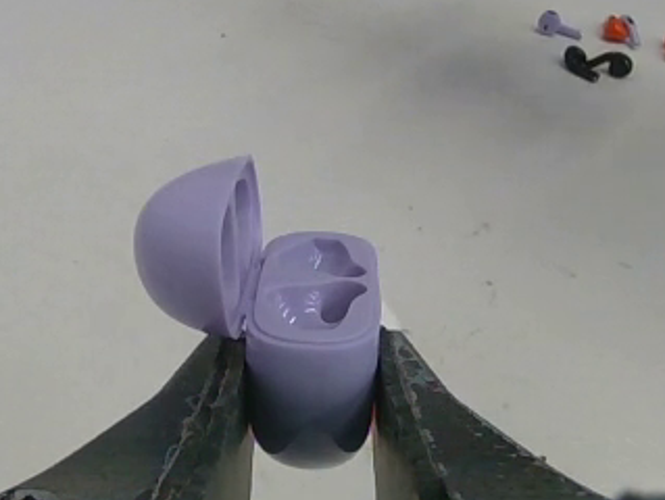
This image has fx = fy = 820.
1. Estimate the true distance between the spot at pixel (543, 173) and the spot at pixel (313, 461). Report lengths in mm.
364 mm
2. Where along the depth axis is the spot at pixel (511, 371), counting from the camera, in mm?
352 mm
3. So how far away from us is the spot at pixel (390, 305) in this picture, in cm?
37.5 cm
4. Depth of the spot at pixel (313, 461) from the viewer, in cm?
12.5 cm
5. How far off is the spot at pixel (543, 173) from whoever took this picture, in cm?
46.0 cm
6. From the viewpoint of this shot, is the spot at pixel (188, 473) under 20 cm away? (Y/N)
Y
